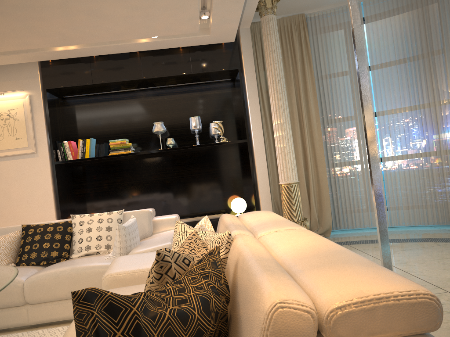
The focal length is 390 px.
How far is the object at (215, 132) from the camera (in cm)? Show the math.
Edge pixels: (212, 122), (217, 142)
Real size ≈ 28.6 cm
Size in pixels = √((217 - 212)² + (142 - 122)²) = 21 px
Distance from the camera = focal length · real size / size in pixels = 390 · 28.6 / 21 = 531.1 cm
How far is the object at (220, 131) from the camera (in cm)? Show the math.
Edge pixels: (217, 120), (222, 141)
Real size ≈ 28.1 cm
Size in pixels = √((222 - 217)² + (141 - 120)²) = 22 px
Distance from the camera = focal length · real size / size in pixels = 390 · 28.1 / 22 = 498.1 cm
